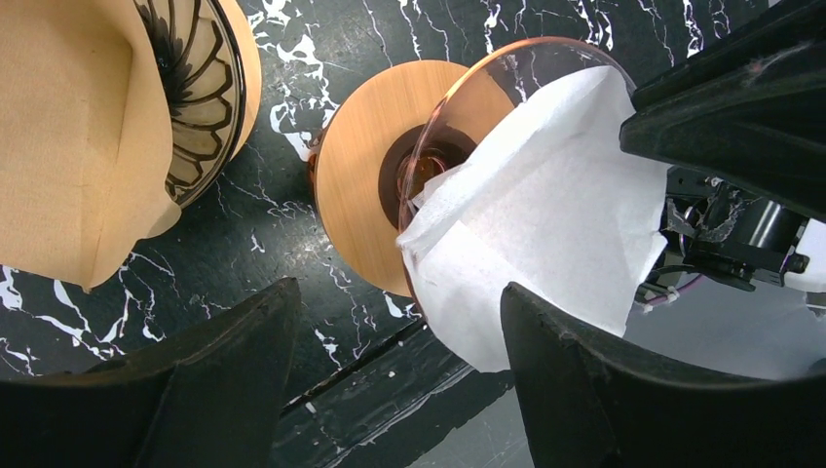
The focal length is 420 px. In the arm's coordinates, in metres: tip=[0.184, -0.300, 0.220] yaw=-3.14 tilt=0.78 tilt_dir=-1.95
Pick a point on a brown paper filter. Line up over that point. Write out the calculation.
Brown paper filter: pixel (84, 114)
Where the gripper would land: (398, 288)
Gap right in the picture ~ -0.105 m
Gap up in the picture ~ 0.061 m
Picture right, in the arm's axes = (cos(yaw), sin(yaw)) = (cos(-3.14), sin(-3.14)) = (-1.000, -0.002)
Picture up, in the arm's axes = (-sin(yaw), cos(yaw)) = (0.002, -1.000)
Move = gap right * picture right + gap up * picture up = -0.105 * (-1.000, -0.002) + 0.061 * (0.002, -1.000) = (0.105, -0.061) m
Target = tip + move = (0.184, -0.300) + (0.105, -0.061) = (0.289, -0.361) m
Distance to move = sqrt(0.105**2 + (-0.061)**2) = 0.121 m
Lined up to begin with (within 0.02 m)? 0.121 >= 0.02, so no
